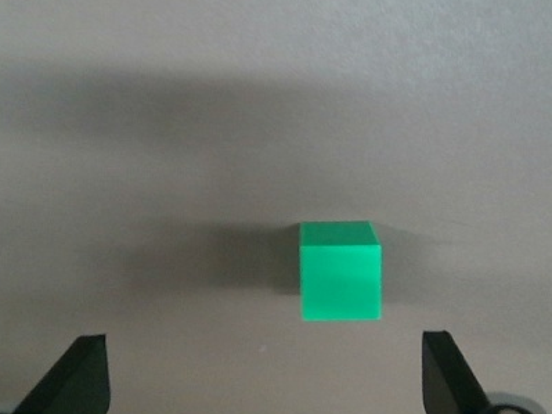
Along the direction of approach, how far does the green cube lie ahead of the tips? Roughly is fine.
6 cm.
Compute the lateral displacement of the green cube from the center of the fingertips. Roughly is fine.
Right by 3 cm.
